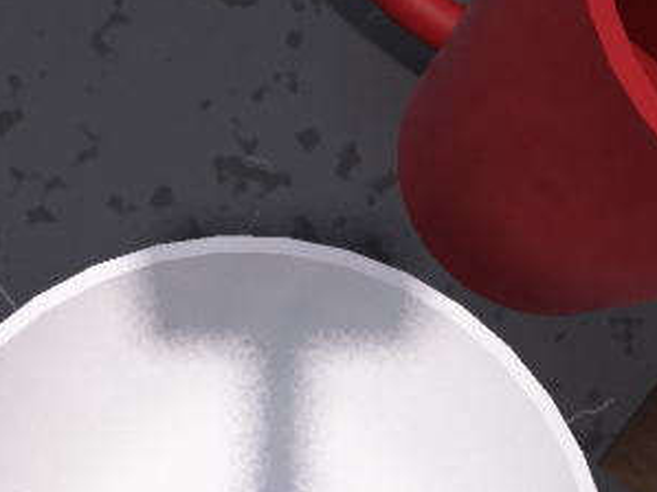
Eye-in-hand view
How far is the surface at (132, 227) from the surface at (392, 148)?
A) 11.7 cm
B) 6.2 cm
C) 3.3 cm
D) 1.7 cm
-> B
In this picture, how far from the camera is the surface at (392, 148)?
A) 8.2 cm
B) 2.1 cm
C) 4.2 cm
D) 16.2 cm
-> D
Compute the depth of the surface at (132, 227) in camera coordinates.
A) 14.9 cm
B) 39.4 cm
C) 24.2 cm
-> A
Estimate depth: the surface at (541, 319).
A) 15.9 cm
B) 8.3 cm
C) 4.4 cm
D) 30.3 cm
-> A
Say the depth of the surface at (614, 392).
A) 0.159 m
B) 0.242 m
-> A
